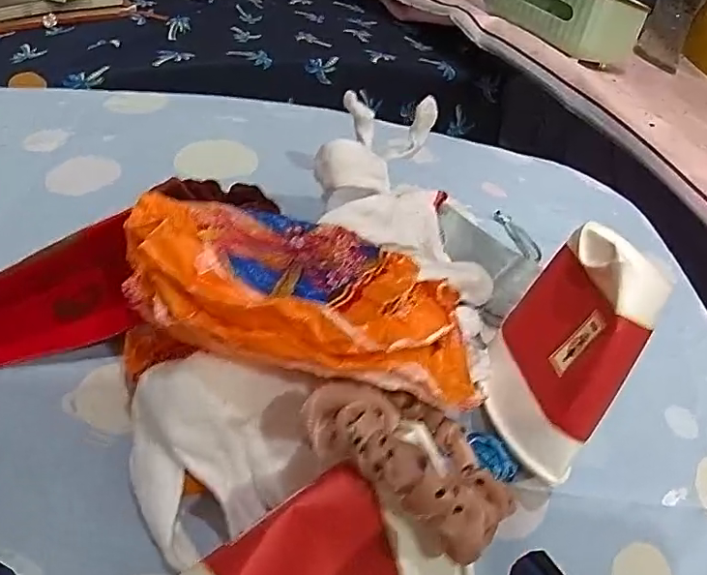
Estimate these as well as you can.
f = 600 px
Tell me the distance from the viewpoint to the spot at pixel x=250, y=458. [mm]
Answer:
174 millimeters.
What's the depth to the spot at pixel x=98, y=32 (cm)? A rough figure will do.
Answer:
60 centimeters.
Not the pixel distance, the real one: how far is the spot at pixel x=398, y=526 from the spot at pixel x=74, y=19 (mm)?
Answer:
706 millimeters.
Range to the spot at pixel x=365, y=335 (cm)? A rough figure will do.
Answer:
17 centimeters.
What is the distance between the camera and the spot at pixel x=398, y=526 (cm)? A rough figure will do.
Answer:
15 centimeters.
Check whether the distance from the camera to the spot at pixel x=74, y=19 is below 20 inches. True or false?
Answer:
False.
